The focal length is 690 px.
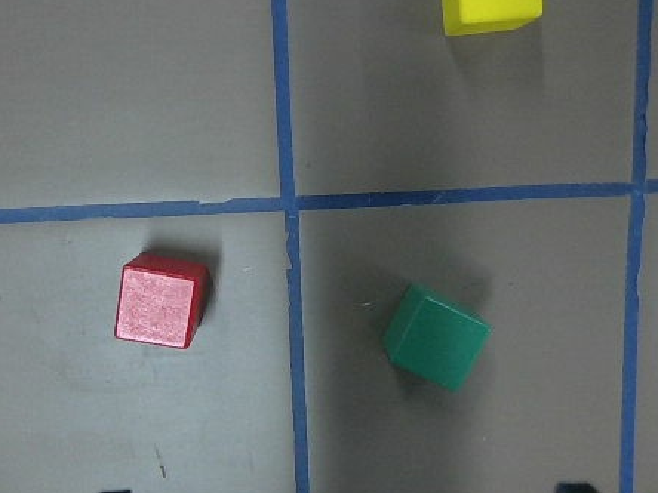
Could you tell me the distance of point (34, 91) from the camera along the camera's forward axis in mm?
452

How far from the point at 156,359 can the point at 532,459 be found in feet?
0.933

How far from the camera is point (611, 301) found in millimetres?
499

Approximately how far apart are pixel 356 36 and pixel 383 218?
12.3 centimetres

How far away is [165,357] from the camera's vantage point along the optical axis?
1.590 feet

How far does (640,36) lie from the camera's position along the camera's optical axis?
0.474 metres

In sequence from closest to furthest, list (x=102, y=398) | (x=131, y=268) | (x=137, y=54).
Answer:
(x=131, y=268), (x=137, y=54), (x=102, y=398)

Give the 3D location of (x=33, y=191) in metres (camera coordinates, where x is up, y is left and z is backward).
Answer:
(0.038, 0.203, -0.462)

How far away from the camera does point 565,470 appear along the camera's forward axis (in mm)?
516

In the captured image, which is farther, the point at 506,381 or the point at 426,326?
the point at 506,381

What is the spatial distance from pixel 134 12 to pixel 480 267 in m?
0.292

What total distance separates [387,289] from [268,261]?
86 millimetres

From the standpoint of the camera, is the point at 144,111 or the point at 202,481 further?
the point at 202,481

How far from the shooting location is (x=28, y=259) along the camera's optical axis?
1.536ft

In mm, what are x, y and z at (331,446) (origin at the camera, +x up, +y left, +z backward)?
(-146, -1, -502)

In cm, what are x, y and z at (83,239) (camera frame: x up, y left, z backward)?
(0.5, 17.1, -46.9)

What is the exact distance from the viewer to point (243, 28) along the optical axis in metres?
0.456

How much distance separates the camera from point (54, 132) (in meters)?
0.457

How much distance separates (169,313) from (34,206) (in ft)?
0.422

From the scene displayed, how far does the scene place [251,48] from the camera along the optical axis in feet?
1.502

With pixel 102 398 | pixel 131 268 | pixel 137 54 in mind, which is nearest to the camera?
pixel 131 268

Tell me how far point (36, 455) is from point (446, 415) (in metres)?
0.301

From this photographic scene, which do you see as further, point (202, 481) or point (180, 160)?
point (202, 481)
